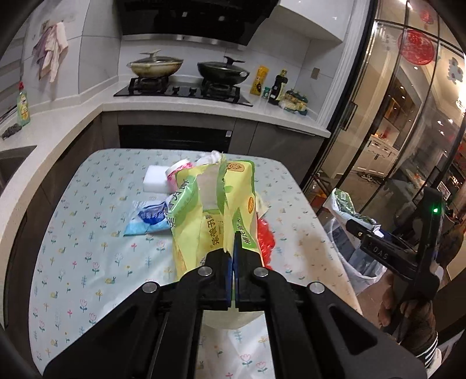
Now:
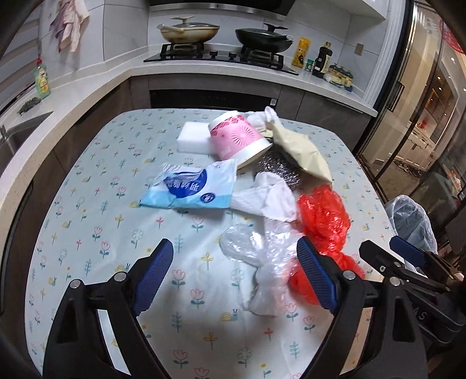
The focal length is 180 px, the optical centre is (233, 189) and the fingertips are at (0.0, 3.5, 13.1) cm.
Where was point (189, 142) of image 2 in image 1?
[152, 184]
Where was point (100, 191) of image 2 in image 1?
[87, 224]
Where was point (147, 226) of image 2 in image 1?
[125, 250]
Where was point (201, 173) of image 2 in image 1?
[163, 204]
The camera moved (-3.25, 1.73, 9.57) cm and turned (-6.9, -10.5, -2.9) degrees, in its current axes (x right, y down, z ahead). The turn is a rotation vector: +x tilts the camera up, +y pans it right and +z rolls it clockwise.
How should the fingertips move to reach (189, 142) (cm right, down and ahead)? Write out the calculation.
Same point in image 1: (152, 184)
Lens distortion: too large to triangulate
Estimated depth ≈ 30.1 cm
Right of the camera ≈ -7.7 cm
Down from the camera ≈ -8.2 cm
Offset = (right, down, depth) − fingertips = (-7.7, -8.2, 30.1) − (0.0, 3.5, 13.1) = (-7.7, -11.7, 17.0) cm
Between the fingers? no
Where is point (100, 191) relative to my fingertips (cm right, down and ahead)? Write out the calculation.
Same point in image 1: (87, 224)
Lens distortion: too large to triangulate
Estimated depth ≈ 23.8 cm
Right of the camera ≈ -21.9 cm
Down from the camera ≈ 0.4 cm
Offset = (right, down, depth) − fingertips = (-21.9, 0.4, 23.8) − (0.0, 3.5, 13.1) = (-21.9, -3.1, 10.7) cm
Between the fingers? no
